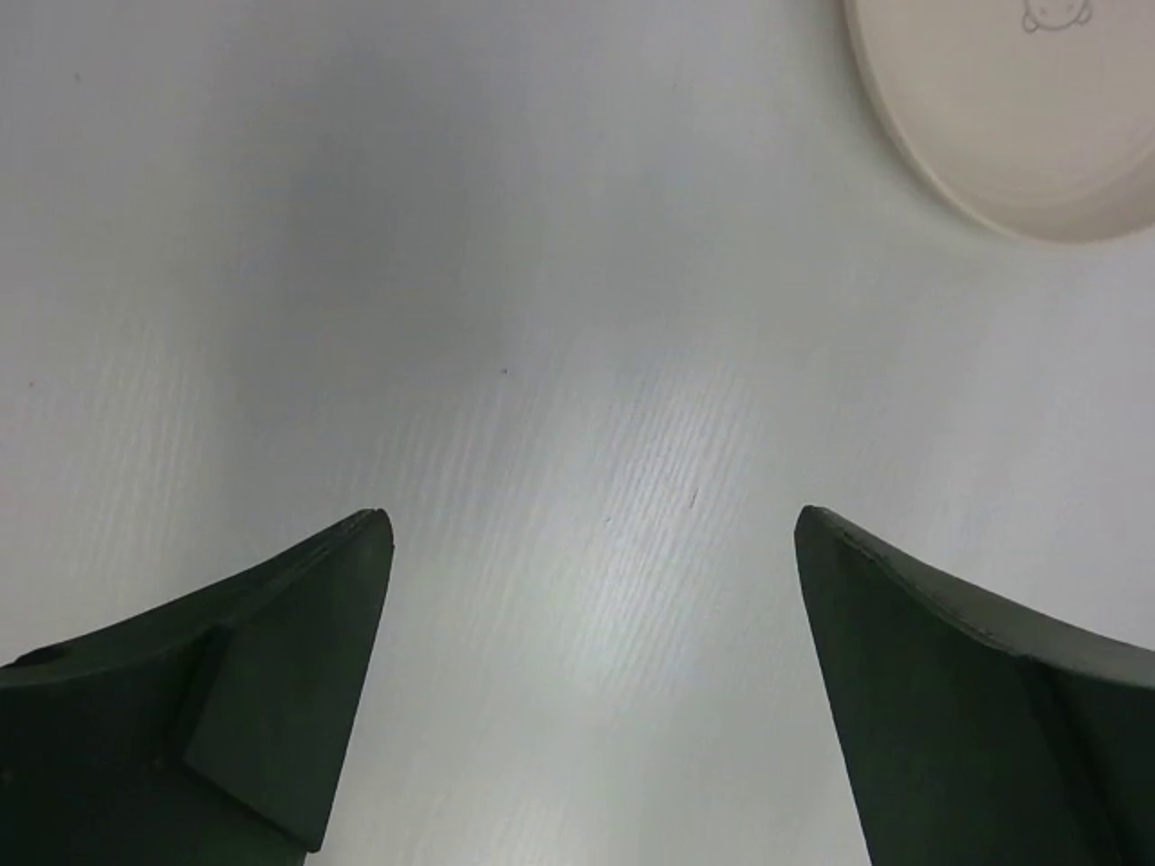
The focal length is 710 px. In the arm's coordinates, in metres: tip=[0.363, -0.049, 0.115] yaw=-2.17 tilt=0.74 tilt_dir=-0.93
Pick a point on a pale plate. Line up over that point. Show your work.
Pale plate: pixel (1016, 103)
Spot straight below the gripper: (515, 443)
Error right in the picture ≈ 0.189 m
Error up in the picture ≈ 0.118 m
Picture right, in the arm's axes = (cos(yaw), sin(yaw)) = (cos(-2.17), sin(-2.17)) = (-0.564, -0.826)
Picture up, in the arm's axes = (-sin(yaw), cos(yaw)) = (0.826, -0.564)
Move = error right * picture right + error up * picture up = 0.189 * (-0.564, -0.826) + 0.118 * (0.826, -0.564) = (-0.009, -0.223) m
New position = tip + move = (0.363, -0.049) + (-0.009, -0.223) = (0.354, -0.272) m
Length of the move = sqrt((-0.009)^2 + (-0.223)^2) = 0.223 m
Lined up before moving (within 0.02 m)? 0.223 >= 0.02, so no
